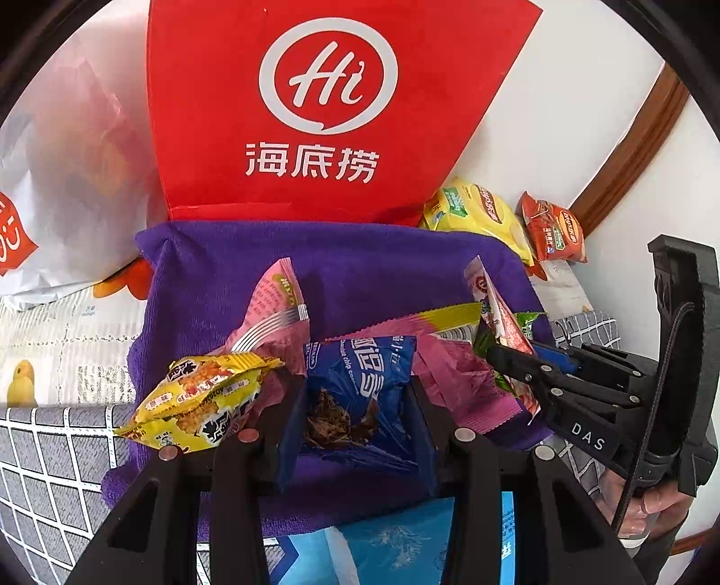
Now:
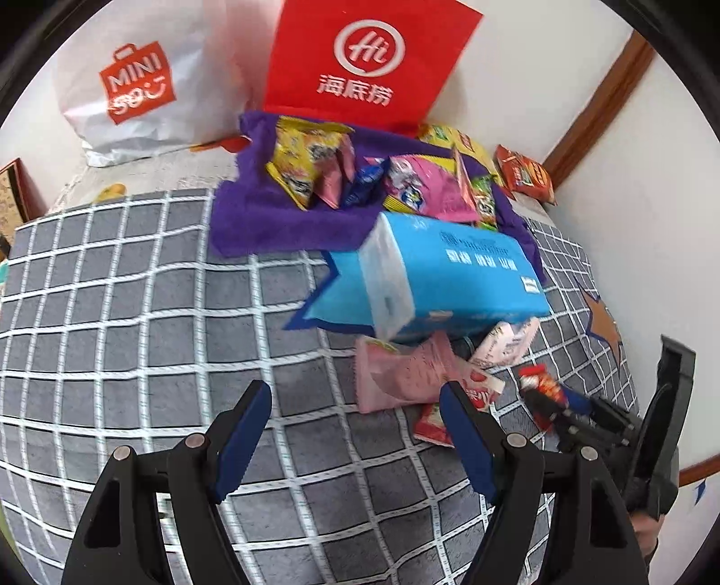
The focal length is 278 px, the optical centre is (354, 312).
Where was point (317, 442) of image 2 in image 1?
out of view
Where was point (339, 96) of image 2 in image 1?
[284, 177]
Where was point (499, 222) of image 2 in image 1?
hidden
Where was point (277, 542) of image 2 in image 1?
out of view
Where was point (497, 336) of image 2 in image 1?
out of view
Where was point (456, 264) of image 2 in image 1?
out of view
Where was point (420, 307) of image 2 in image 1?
out of view
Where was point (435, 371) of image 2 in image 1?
out of view
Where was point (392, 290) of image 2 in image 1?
out of view
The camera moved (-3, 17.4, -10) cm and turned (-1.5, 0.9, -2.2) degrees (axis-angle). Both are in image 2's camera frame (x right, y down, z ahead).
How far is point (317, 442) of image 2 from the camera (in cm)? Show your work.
Match in image 1: out of view, so can't triangulate
Depth by eye: about 15.4 cm
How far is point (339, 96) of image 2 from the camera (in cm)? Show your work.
Match in image 1: (284, 177)
Lens distortion: too large to triangulate
Depth by eye: about 27.6 cm
